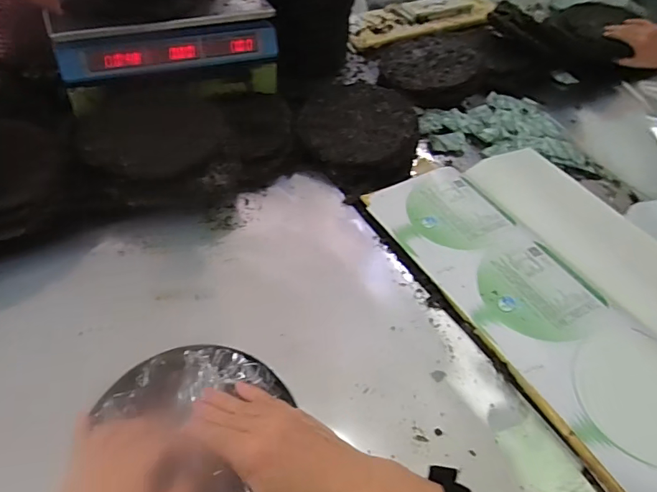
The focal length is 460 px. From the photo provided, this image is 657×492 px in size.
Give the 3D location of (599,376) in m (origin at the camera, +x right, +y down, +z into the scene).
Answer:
(0.300, 0.144, 0.515)

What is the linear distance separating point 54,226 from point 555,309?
65.5cm

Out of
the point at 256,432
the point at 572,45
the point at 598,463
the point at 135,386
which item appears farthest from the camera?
the point at 572,45

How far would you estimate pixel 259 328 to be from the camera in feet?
1.821

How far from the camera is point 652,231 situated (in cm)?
74.9

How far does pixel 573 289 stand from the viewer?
59.1 cm

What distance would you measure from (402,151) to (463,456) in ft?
1.570

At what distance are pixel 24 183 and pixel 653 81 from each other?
1.327 meters

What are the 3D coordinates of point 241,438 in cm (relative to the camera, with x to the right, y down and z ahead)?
(-6.2, 13.9, 33.3)

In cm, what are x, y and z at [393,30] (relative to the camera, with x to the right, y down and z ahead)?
(16.7, -55.6, 119.7)

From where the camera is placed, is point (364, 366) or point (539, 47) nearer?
point (364, 366)

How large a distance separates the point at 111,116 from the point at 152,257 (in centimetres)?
27.3

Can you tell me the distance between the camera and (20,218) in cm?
58.4

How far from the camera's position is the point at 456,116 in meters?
0.920

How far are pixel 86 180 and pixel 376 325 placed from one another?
0.432 meters

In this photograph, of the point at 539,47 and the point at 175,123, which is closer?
the point at 175,123

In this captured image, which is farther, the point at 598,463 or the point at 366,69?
the point at 366,69

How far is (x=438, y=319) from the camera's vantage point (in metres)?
0.585

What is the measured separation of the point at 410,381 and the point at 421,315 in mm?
92

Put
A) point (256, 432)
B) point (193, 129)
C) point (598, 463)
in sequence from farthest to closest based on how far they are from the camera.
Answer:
point (193, 129) → point (598, 463) → point (256, 432)

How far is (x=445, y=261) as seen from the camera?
2.066 ft

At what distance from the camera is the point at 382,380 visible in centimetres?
52.4

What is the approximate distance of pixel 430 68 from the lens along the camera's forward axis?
97.8cm
